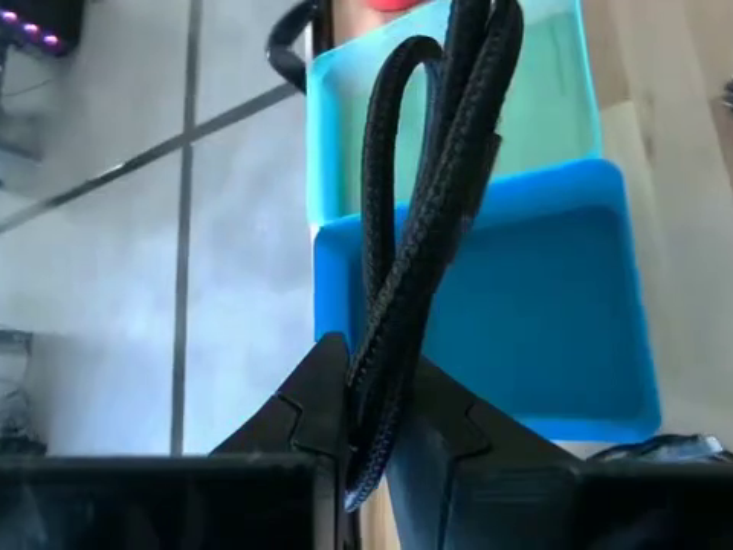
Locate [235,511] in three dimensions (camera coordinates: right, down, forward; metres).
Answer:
(-0.009, 0.017, 0.034)

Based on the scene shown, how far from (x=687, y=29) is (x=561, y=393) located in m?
0.296

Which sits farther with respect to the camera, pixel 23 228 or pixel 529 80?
pixel 23 228

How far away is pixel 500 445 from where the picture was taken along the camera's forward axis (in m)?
0.062

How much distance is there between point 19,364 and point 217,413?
1742 millimetres

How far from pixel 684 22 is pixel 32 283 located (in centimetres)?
332.8

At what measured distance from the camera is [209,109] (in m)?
2.231

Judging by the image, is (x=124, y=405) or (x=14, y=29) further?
(x=14, y=29)

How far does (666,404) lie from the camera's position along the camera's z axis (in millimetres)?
361

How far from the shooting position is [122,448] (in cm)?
205.3

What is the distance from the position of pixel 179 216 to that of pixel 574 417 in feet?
6.872

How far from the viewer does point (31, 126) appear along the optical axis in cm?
330.1

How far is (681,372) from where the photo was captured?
1.179 ft

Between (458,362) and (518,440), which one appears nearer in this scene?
(518,440)

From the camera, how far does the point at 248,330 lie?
71.10 inches

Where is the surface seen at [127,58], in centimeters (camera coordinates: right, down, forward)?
(-139.9, -126.6, 277.3)

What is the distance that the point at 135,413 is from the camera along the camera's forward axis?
2.060 metres
